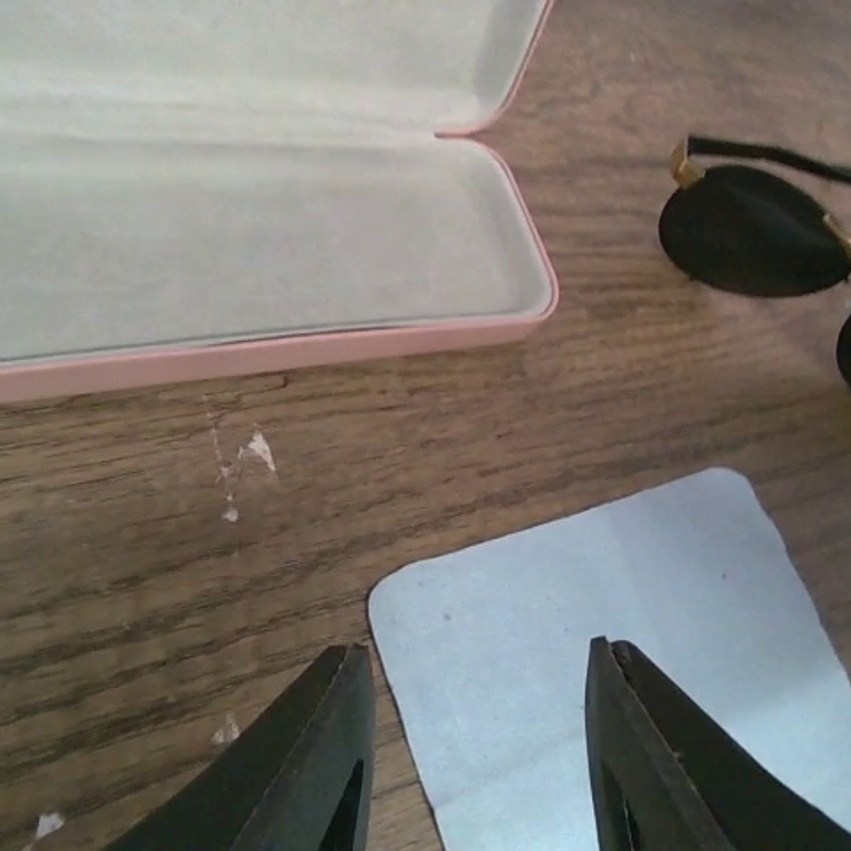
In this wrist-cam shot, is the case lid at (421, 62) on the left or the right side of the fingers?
left

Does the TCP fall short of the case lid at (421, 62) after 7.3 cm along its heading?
yep

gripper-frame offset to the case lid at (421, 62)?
1.7 cm to the left; 8.5 cm up; 15.9 cm forward

